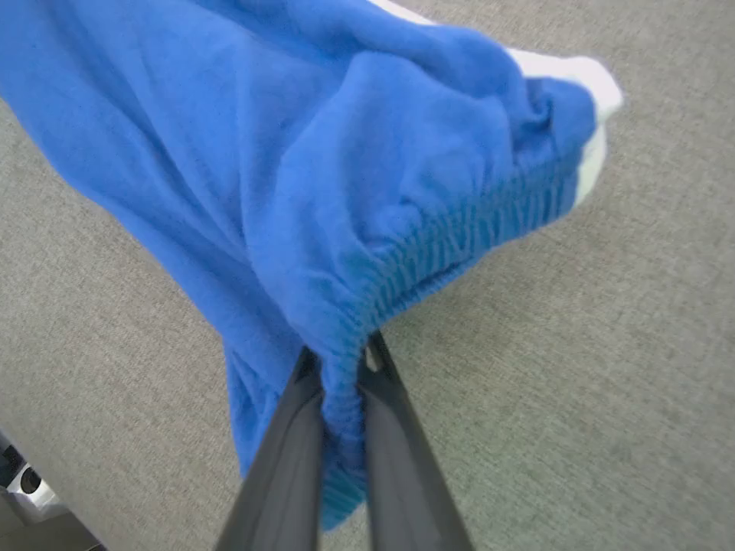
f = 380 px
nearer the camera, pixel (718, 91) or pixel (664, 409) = Pixel (664, 409)
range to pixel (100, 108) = 14.9cm
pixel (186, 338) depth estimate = 15.4cm
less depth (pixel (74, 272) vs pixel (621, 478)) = Pixel (621, 478)
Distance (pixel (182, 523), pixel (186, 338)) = 7.4cm
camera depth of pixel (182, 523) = 14.5cm
